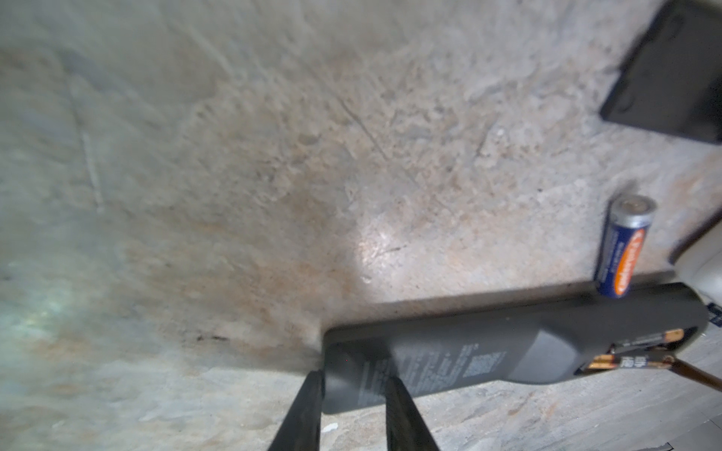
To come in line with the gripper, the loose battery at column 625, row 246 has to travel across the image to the left.
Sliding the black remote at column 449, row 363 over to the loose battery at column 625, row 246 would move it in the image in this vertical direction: up.
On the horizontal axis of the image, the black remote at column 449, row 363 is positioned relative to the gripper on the right.
